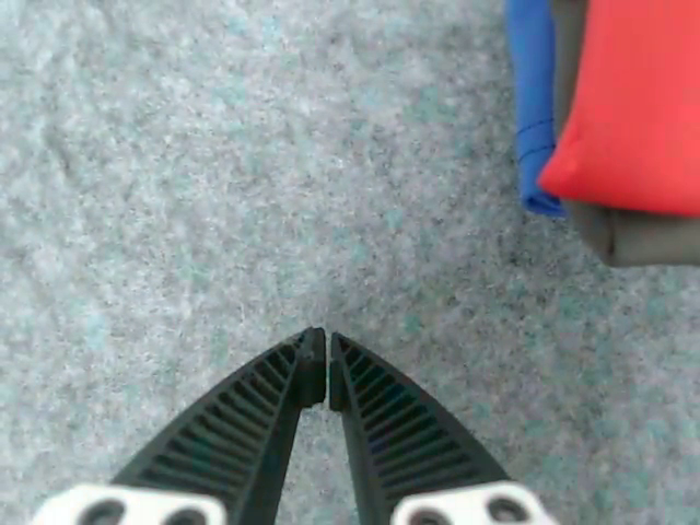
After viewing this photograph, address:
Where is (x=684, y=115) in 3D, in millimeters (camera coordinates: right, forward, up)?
(48, 73, 22)

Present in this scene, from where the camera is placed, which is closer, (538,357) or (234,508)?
(234,508)

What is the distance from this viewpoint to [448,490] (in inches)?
3.15

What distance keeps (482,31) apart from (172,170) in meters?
0.10

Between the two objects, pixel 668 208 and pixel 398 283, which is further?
pixel 398 283

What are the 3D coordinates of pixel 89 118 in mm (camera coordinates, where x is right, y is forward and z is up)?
(-81, 147, 43)

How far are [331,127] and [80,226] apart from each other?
0.08m

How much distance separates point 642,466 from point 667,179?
0.294 feet

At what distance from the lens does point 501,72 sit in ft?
0.46

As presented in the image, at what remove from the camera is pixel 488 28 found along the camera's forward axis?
14.2cm

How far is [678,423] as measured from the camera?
0.13 meters

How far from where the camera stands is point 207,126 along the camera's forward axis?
0.476 ft

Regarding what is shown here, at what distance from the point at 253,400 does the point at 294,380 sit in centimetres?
1.2

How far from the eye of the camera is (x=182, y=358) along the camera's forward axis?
0.14 m

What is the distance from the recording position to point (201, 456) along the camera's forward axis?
87 mm

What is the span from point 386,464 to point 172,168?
0.10 m

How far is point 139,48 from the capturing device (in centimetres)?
14.8

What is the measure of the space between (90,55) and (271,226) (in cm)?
7.7

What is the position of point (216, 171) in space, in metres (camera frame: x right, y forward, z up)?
(-0.042, 0.144, 0.027)

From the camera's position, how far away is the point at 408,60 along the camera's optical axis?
5.63 inches
